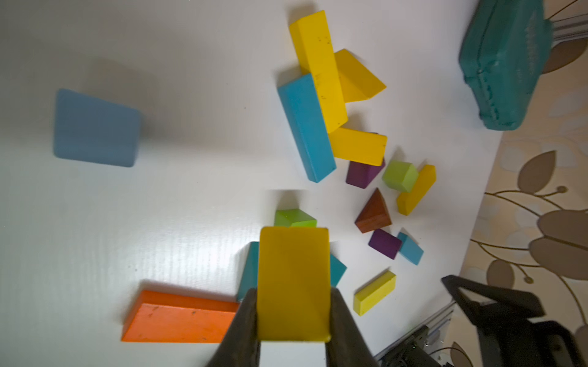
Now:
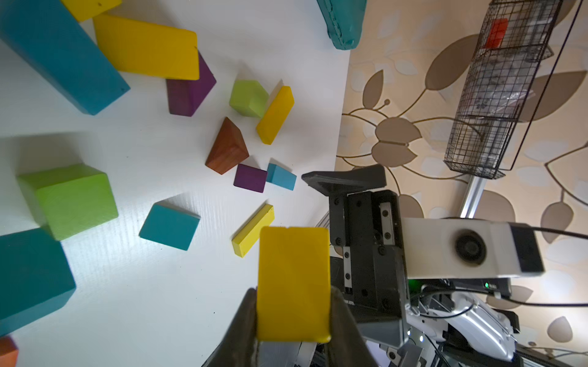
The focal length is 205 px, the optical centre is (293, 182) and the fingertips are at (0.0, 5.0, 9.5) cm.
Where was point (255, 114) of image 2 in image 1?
[404, 189]
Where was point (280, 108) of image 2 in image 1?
[422, 184]
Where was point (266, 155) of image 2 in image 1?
[399, 224]
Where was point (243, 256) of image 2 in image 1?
[361, 315]
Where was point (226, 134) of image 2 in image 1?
[376, 202]
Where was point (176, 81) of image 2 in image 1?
[360, 163]
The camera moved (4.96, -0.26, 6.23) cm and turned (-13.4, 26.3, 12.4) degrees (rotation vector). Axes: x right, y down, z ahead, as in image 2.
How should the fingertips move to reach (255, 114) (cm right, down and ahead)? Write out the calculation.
Match in image 1: (404, 189)
Lens distortion: small
Corrected for the turn = (404, 189) rotated by (13.4, -26.3, -12.4) degrees = (296, 130)
Disparity in x = 296 − 255 = 41 px
Pixels from centre = 296 − 293 = 3 px
Depth = (focal length × move right − pixels from centre × move ahead) / disparity = (205 × 4.96 − 3 × 6.23) / 41 = (1016.8 − 18.69) / 41 = 998.11 / 41 = 24.3 cm
Right of the camera ≈ -4.5 cm
Down from the camera ≈ -7.6 cm
Offset = (right, down, depth) − fingertips = (-4.5, -7.6, 24.3) − (0.0, 5.0, 9.5) = (-4.5, -12.6, 14.8) cm
Between the fingers? no
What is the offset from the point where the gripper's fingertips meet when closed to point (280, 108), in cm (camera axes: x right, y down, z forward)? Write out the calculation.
Match in image 1: (422, 184)
Lens distortion: small
Corrected for the turn = (422, 184) rotated by (13.4, -26.3, -12.4) degrees = (310, 123)
Disparity in x = 310 − 280 = 30 px
Pixels from centre = 310 − 293 = 17 px
Depth = (focal length × move right − pixels from centre × move ahead) / disparity = (205 × 4.96 − 17 × 6.23) / 30 = (1016.8 − 105.91) / 30 = 910.89 / 30 = 30.4 cm
Right of the camera ≈ -1.9 cm
Down from the camera ≈ -10.3 cm
Offset = (right, down, depth) − fingertips = (-1.9, -10.3, 30.4) − (0.0, 5.0, 9.5) = (-1.9, -15.3, 20.9) cm
Between the fingers? no
